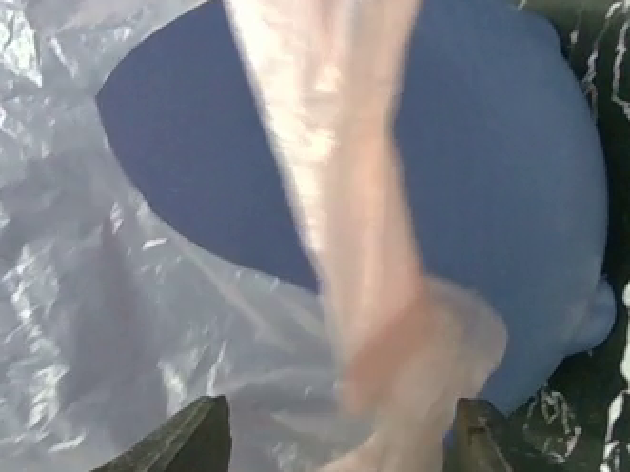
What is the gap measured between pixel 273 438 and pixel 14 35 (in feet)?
0.266

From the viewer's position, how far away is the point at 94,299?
147mm

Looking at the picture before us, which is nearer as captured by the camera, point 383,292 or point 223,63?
point 383,292

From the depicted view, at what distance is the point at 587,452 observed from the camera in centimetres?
33.9

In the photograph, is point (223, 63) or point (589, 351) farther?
point (589, 351)

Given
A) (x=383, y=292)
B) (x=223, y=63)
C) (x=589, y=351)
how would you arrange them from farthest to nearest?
(x=589, y=351)
(x=223, y=63)
(x=383, y=292)

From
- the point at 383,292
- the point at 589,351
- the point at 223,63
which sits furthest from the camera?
the point at 589,351

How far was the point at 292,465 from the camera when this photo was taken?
5.79 inches

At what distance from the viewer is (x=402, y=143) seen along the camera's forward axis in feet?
0.771

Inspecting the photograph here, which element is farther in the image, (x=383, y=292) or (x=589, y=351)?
(x=589, y=351)

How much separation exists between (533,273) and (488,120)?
0.178ft

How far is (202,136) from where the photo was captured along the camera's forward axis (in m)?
0.143

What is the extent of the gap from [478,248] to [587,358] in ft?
0.386

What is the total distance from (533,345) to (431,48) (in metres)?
0.113

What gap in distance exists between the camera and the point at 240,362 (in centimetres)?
15.2

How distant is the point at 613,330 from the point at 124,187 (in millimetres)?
247

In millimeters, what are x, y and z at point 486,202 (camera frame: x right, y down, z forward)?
(53, -10, 255)

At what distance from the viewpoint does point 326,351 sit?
0.150 m

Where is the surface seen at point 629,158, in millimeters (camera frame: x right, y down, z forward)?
(126, -31, 325)

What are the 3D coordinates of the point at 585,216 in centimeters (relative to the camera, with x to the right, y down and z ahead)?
(9.7, -0.7, 29.1)

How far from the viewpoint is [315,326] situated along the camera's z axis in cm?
15.0

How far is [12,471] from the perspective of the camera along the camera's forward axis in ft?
0.484

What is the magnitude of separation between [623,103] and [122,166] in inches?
9.64
